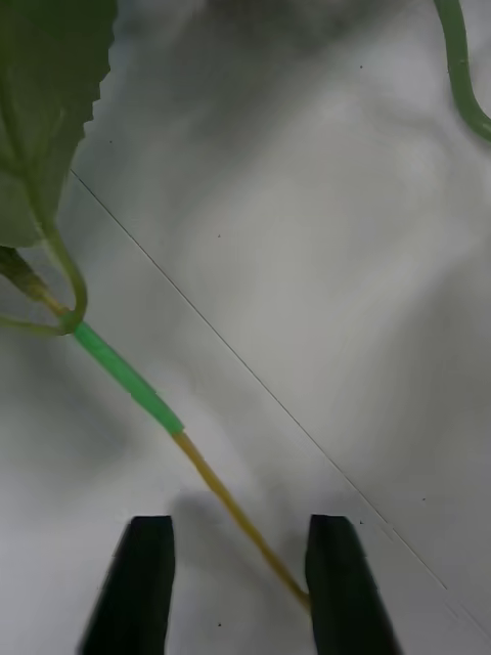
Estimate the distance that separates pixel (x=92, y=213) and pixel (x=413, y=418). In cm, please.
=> 10.7 centimeters
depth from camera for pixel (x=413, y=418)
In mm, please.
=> 116 millimeters
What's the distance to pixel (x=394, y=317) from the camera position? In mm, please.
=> 114 millimeters
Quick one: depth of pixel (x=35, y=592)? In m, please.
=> 0.113 meters
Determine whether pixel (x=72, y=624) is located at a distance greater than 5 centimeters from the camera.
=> Yep
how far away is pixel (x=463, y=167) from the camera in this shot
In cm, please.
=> 11.3 centimeters
